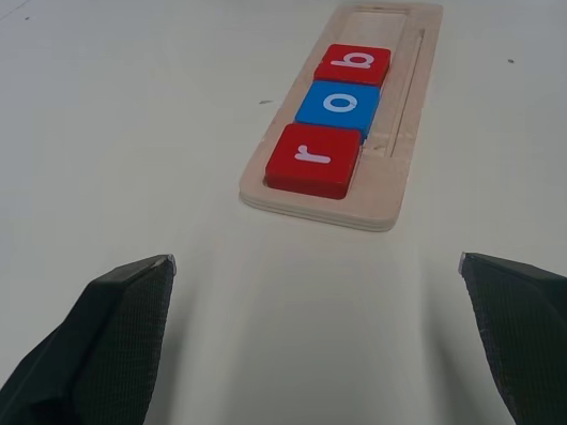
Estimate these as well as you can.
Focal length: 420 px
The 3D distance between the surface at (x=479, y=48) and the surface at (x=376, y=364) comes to 18.0 centimetres.
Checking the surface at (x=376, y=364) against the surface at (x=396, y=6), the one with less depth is the surface at (x=376, y=364).
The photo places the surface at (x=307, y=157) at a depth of 15.4 centimetres.
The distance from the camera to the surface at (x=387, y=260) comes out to 13.7 centimetres.
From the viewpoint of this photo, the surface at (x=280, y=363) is 11.7 centimetres away.
